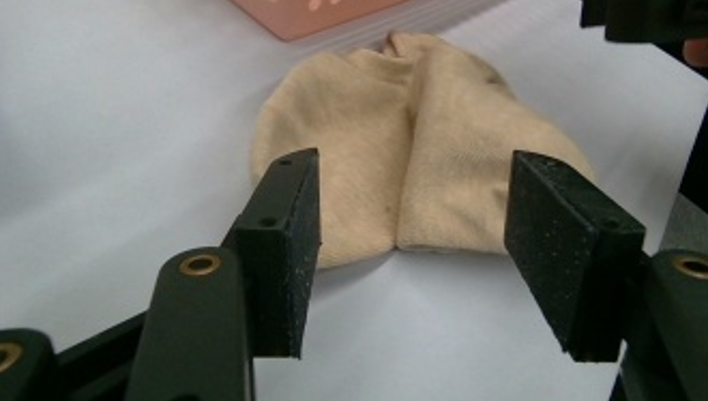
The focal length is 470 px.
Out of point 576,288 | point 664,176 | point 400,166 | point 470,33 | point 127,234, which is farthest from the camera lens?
point 470,33

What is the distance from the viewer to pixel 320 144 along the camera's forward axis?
179mm

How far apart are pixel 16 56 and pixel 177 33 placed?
0.061 m

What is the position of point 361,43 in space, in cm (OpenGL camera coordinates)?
(0.4, 8.3, -24.3)

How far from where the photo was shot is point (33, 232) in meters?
0.133

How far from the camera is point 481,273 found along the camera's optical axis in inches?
6.80

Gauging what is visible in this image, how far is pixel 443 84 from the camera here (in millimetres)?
187

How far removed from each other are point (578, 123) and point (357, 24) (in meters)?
0.138

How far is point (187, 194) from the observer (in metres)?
0.156

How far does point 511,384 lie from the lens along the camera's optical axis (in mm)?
148

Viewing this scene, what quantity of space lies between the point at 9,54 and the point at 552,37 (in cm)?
31.6

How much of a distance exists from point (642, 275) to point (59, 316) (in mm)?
131

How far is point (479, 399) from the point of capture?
5.59 inches

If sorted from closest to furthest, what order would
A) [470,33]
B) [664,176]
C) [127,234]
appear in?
1. [127,234]
2. [664,176]
3. [470,33]

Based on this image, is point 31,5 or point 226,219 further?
point 31,5

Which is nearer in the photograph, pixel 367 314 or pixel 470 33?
pixel 367 314

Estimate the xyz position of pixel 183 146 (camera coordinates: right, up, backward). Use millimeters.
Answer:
(-61, 19, -168)

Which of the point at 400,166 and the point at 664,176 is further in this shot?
the point at 664,176

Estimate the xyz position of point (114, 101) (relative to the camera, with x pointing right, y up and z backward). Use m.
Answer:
(-0.087, 0.036, -0.171)

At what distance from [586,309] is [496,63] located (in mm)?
239

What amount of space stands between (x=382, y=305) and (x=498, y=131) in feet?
0.260

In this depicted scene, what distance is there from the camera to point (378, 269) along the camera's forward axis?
0.160 m

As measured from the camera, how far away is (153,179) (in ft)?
0.511
